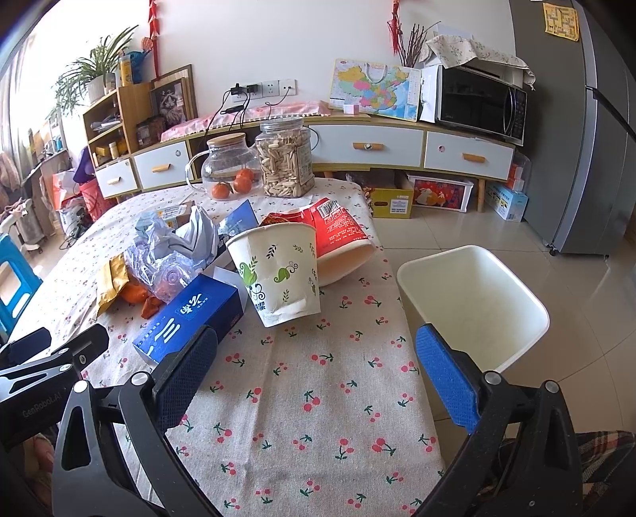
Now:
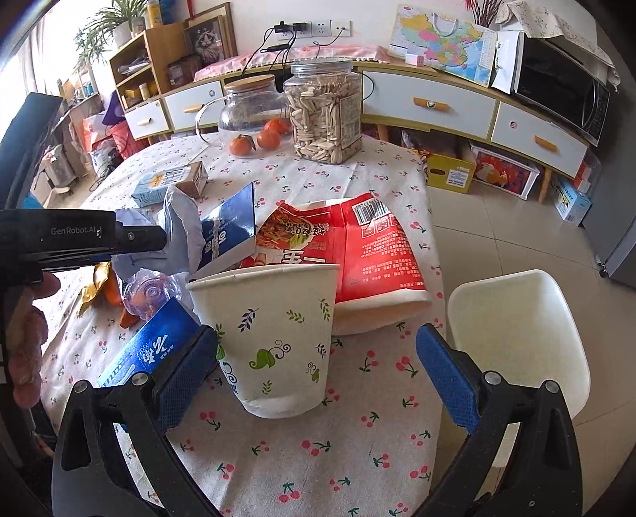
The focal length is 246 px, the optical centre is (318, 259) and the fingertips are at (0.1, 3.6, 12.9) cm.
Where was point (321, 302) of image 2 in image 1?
[309, 244]
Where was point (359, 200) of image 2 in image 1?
[320, 203]
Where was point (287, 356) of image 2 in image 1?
[296, 271]
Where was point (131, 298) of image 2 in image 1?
[157, 284]
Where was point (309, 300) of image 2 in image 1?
[303, 241]
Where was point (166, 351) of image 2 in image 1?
[201, 302]
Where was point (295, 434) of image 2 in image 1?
[305, 351]
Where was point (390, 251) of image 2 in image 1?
[344, 225]
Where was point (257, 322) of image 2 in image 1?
[277, 252]
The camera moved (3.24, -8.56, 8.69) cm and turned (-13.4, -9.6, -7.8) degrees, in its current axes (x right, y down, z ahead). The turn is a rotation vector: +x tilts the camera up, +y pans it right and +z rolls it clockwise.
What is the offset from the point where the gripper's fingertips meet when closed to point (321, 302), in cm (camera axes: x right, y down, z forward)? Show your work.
Same point in image 1: (309, 244)
Lens distortion: small
With the camera's turn undone = (309, 244) rotated by (13.4, 9.6, 7.8) degrees = (357, 186)
Parallax in y = 186 − 302 = -116 px
Pixels from centre = 186 − 259 = -73 px
Depth = (focal length × move down − pixels from centre × move ahead) ÷ parallax = (246 × (-8.56) − (-73) × 8.69) ÷ (-116) = (-2105.76 − (-634.37)) ÷ (-116) = -1471.39 ÷ (-116) = 12.7 cm
Right of the camera = (x − centre x) × depth ÷ focal length = (321 − 318) × 12.7 ÷ 246 = 0.2 cm
Down from the camera = (y − centre y) × depth ÷ focal length = (302 − 259) × 12.7 ÷ 246 = 2.2 cm
From the fingertips = (right, down, depth) − fingertips = (0.2, 2.2, 12.7) − (0.1, 3.6, 12.9) = (0.1, -1.4, -0.2) cm
Is that point where the fingertips would close? maybe
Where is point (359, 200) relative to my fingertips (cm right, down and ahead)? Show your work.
Same point in image 1: (320, 203)
Lens distortion: small
With the camera's turn undone = (320, 203) rotated by (13.4, 9.6, 7.8) degrees = (376, 140)
Parallax in y = 140 − 200 = -60 px
Pixels from centre = 140 − 259 = -119 px
Depth = (focal length × move down − pixels from centre × move ahead) ÷ parallax = (246 × (-8.56) − (-119) × 8.69) ÷ (-60) = (-2105.76 − (-1034.11)) ÷ (-60) = -1071.65 ÷ (-60) = 17.9 cm
Right of the camera = (x − centre x) × depth ÷ focal length = (359 − 318) × 17.9 ÷ 246 = 3.0 cm
Down from the camera = (y − centre y) × depth ÷ focal length = (200 − 259) × 17.9 ÷ 246 = -4.3 cm
From the fingertips = (right, down, depth) − fingertips = (3.0, -4.3, 17.9) − (0.1, 3.6, 12.9) = (2.9, -7.9, 5.0) cm
Is that point where the fingertips would close? no
